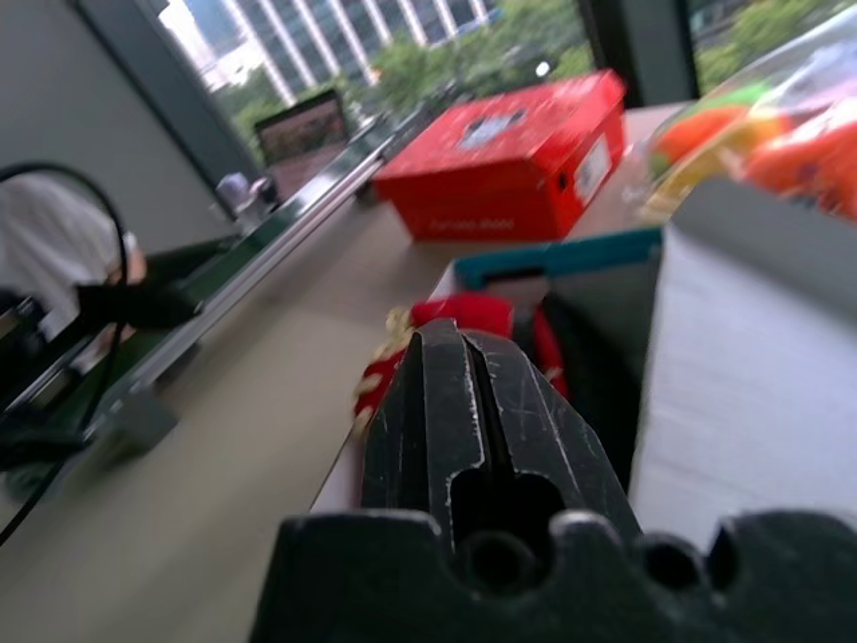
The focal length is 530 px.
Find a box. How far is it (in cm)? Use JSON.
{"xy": [510, 166], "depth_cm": 47.2}
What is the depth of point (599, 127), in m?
0.510
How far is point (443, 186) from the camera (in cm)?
54.3
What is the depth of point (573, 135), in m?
0.483
